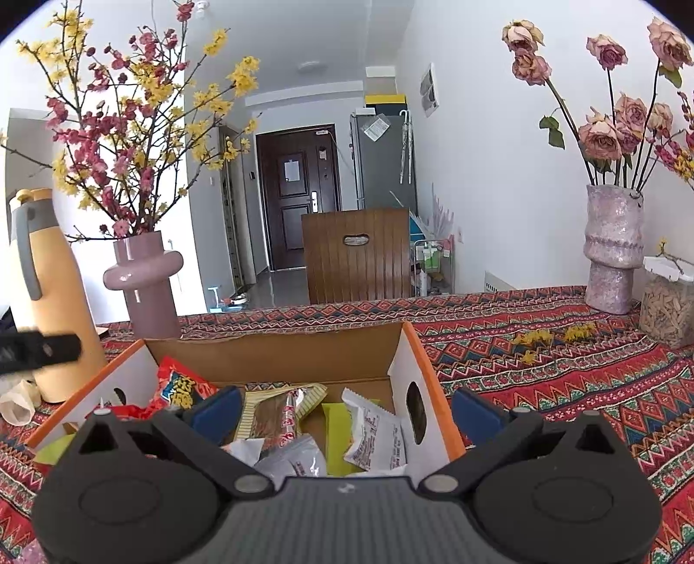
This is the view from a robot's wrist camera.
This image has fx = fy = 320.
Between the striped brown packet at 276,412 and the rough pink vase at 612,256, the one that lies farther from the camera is the rough pink vase.
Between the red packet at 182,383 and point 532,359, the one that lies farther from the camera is point 532,359.
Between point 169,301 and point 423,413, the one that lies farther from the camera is point 169,301.
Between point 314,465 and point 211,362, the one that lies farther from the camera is point 211,362.
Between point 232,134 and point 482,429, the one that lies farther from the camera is point 232,134.
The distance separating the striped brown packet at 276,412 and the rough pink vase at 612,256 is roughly 59.2 cm.
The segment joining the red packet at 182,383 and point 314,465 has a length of 19.1 cm.
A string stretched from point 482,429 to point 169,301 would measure 52.3 cm.
